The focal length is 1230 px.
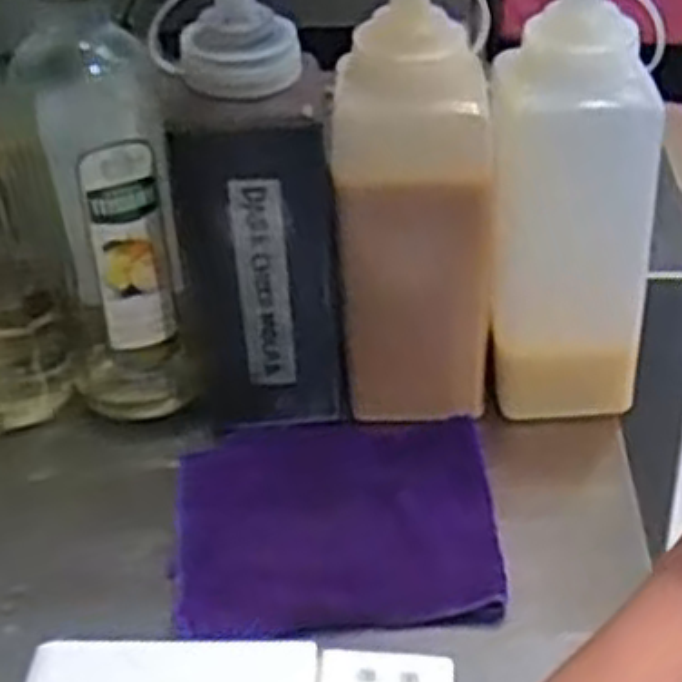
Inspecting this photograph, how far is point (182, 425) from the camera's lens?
72.4 cm

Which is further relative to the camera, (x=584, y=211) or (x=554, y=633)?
(x=584, y=211)

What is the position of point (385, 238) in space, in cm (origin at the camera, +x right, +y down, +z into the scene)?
(2.3, -5.1, 62.1)

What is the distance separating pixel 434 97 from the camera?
1.990ft

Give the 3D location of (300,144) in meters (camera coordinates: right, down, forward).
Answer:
(-0.019, -0.094, 0.606)

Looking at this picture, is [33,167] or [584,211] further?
[33,167]

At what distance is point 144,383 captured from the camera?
721mm

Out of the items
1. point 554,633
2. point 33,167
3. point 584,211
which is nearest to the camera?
point 554,633

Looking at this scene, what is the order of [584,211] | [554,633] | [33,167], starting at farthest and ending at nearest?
[33,167], [584,211], [554,633]

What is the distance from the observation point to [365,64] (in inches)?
23.46

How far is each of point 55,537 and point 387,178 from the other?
0.274m

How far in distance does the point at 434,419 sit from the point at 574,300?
0.102 metres

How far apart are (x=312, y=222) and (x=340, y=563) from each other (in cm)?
17.1

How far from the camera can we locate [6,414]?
725 mm

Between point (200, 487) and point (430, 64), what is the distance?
238 millimetres

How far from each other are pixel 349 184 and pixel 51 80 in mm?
171

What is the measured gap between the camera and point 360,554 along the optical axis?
602mm

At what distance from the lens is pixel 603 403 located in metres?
0.689

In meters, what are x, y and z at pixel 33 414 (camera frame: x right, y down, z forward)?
(-0.177, 0.043, 0.730)

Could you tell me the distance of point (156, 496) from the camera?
721 mm

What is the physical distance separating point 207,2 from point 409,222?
0.464ft

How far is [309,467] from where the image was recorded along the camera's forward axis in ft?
2.142

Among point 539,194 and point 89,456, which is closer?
point 539,194
